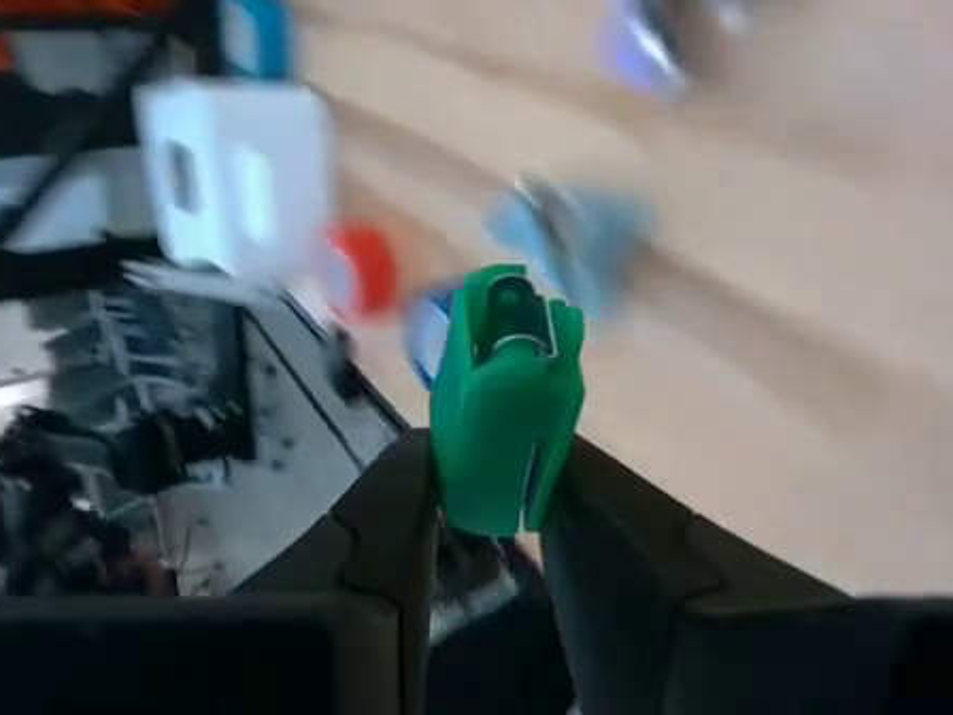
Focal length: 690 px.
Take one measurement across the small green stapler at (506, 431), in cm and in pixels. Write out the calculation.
Physical span ≈ 3.8 cm
Edges: (506, 264), (506, 537)
Span in pixels = 537 - 264 = 273 px
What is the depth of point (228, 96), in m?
0.41
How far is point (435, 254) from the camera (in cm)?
37.5
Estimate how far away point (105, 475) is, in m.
0.72
